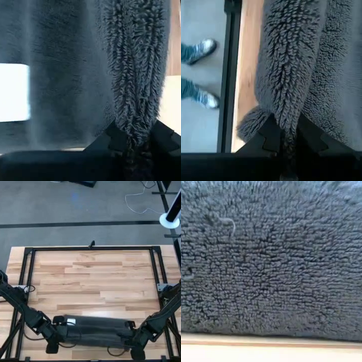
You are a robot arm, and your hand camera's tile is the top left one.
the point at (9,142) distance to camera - 17.0 centimeters
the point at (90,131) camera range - 15.7 centimeters
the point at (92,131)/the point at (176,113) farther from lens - the point at (176,113)
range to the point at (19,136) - 16.9 centimeters
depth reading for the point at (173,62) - 19.7 centimeters
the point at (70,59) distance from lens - 16.4 centimeters
